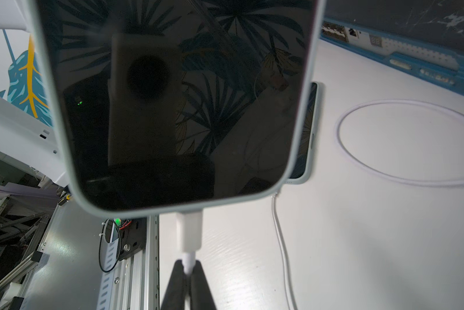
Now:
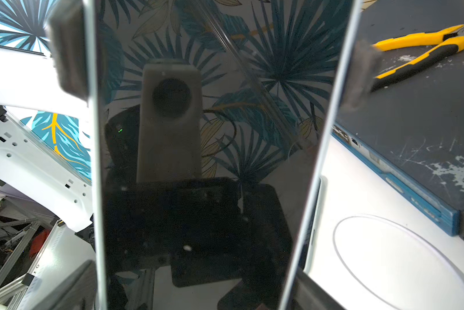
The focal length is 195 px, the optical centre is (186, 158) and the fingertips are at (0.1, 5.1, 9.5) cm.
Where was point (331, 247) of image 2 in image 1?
[337, 144]
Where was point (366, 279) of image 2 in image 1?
[375, 163]
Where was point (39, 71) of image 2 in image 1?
out of view
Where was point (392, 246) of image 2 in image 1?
[402, 124]
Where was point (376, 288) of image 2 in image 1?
[386, 168]
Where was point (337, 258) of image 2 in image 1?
[344, 153]
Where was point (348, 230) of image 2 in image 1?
[352, 124]
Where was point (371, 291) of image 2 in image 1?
[380, 173]
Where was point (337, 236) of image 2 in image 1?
[342, 132]
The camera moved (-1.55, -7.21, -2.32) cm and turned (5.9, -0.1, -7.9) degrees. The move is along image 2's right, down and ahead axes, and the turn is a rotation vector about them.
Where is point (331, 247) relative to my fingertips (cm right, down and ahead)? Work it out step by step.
Match in image 1: (337, 144)
Lens distortion: small, but non-square pixels can throw off triangulation
Depth ≈ 24.8 cm
Right of the camera ≈ 18.5 cm
Down from the camera ≈ 10.5 cm
From the fingertips = (right, down, depth) − fingertips = (18.5, 10.5, 24.8) − (0.1, 5.1, 9.5) = (18.4, 5.4, 15.3) cm
Is that point where the fingertips would close? no
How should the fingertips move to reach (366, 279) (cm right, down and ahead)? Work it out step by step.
Match in image 1: (375, 163)
Lens distortion: small, but non-square pixels can throw off triangulation
Depth ≈ 21.2 cm
Right of the camera ≈ 19.6 cm
Down from the camera ≈ 12.2 cm
From the fingertips = (right, down, depth) − fingertips = (19.6, 12.2, 21.2) − (0.1, 5.1, 9.5) = (19.5, 7.1, 11.7) cm
Is that point where the fingertips would close? no
